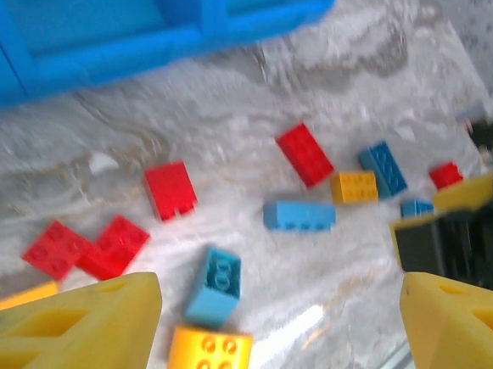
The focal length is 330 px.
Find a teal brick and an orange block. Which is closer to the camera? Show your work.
Teal brick: at (214, 284), depth ~ 26.3 cm
Orange block: at (210, 351), depth ~ 23.8 cm
Comparison: 23.8 < 26.3
Closer: orange block
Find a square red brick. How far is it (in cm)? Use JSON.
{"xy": [170, 189], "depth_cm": 26.6}
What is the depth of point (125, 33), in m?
0.315
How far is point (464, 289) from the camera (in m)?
0.077
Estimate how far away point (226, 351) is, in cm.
24.1
